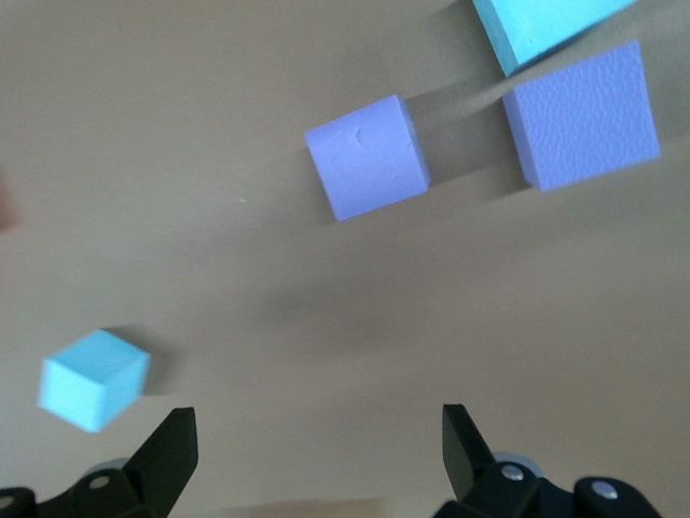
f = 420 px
**Question:** With columns numbered from the right edge, is the column shift that would bring the light blue cube at [525, 29] to the centre negative or positive?
**Answer:** positive

**Question:** If this photo were cropped to just its right half, would most of the light blue cube at [525, 29] survive the crop?
**Answer:** yes

